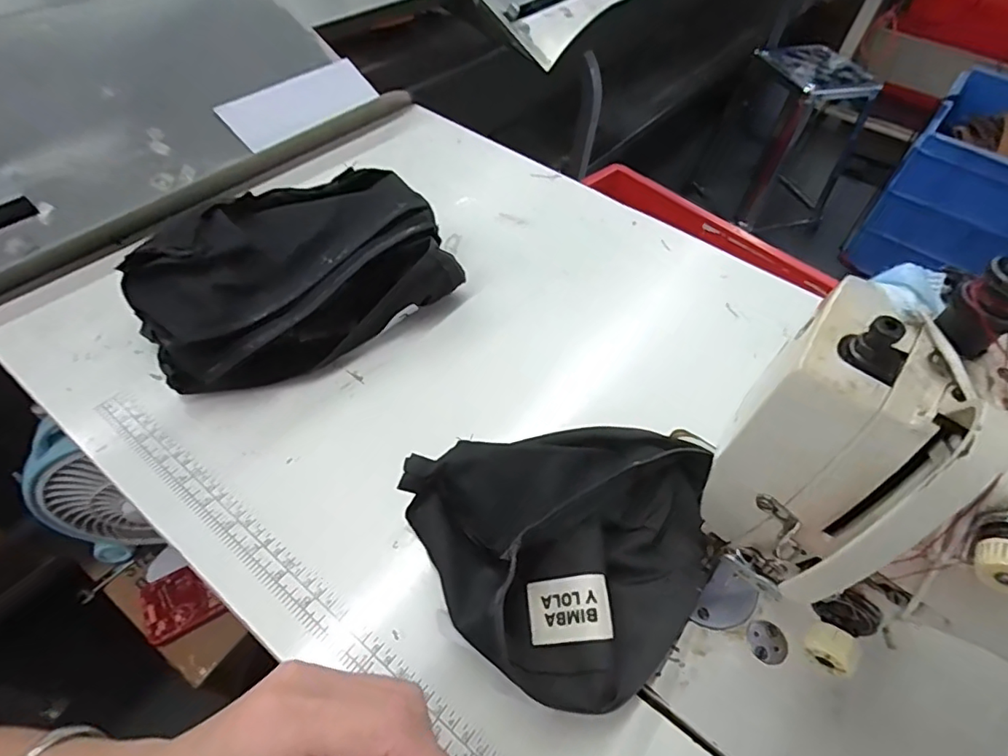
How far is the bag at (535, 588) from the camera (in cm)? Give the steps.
Endpoints: (397, 487), (704, 487)
Actual size ≈ 19.0 cm
Size in the image = 704 - 397 = 307 px
Focal length ≈ 540 px
Depth = focal length × actual size / size in the image = 540 × 19.0 / 307 = 33.4 cm
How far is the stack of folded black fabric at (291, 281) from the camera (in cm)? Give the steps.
Endpoints: (146, 338), (425, 200)
Actual size ≈ 25.1 cm
Size in the image = √((425 - 146)² + (338 - 200)²) = 311 px
Depth = focal length × actual size / size in the image = 540 × 25.1 / 311 = 43.6 cm
